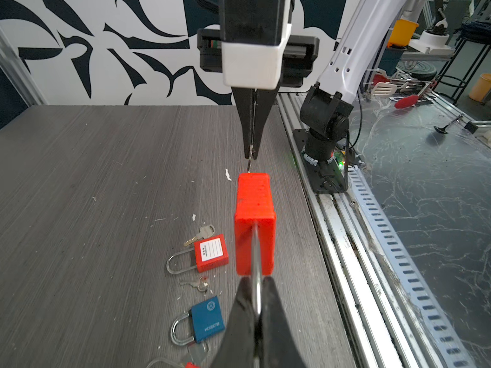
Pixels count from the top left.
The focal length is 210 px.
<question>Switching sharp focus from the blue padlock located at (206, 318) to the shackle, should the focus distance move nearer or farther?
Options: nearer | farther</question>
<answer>nearer</answer>
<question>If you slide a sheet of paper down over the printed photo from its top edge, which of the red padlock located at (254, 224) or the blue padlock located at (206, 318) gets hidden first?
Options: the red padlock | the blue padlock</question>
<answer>the red padlock</answer>
